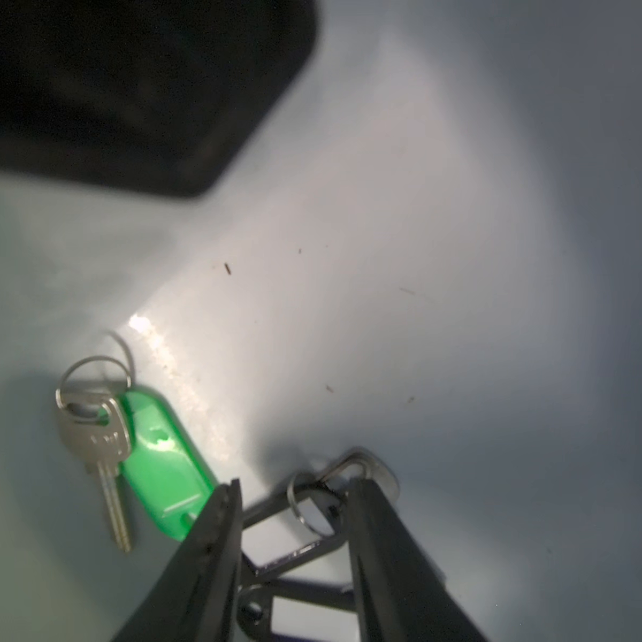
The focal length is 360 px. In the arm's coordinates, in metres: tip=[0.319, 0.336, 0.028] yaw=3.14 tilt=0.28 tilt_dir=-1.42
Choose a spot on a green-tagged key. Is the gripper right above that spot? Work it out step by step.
Green-tagged key: pixel (163, 466)
Spot straight below the gripper: (303, 492)
Offset right in the picture ≈ -0.040 m
Offset up in the picture ≈ 0.007 m
Picture right, in the arm's axes = (cos(yaw), sin(yaw)) = (cos(3.14), sin(3.14)) = (-1.000, 0.002)
Picture up, in the arm's axes = (-sin(yaw), cos(yaw)) = (-0.002, -1.000)
Move = offset right × picture right + offset up × picture up = -0.040 × (-1.000, 0.002) + 0.007 × (-0.002, -1.000) = (0.040, -0.007) m
Target = tip + move = (0.319, 0.336) + (0.040, -0.007) = (0.359, 0.329) m
Length of the move = √(0.040² + (-0.007)²) = 0.041 m
Lined up (within 0.02 m)? 0.041 ≥ 0.02, so no
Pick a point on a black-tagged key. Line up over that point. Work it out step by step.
Black-tagged key: pixel (297, 555)
Spot straight below the gripper: (303, 492)
Offset right in the picture ≈ -0.002 m
Offset up in the picture ≈ -0.021 m
Picture right, in the arm's axes = (cos(yaw), sin(yaw)) = (cos(3.14), sin(3.14)) = (-1.000, 0.002)
Picture up, in the arm's axes = (-sin(yaw), cos(yaw)) = (-0.002, -1.000)
Move = offset right × picture right + offset up × picture up = -0.002 × (-1.000, 0.002) + (-0.021) × (-0.002, -1.000) = (0.002, 0.021) m
Target = tip + move = (0.319, 0.336) + (0.002, 0.021) = (0.321, 0.357) m
Length of the move = √(0.002² + 0.021²) = 0.021 m
Lined up already (within 0.02 m)? 0.021 ≥ 0.02, so no
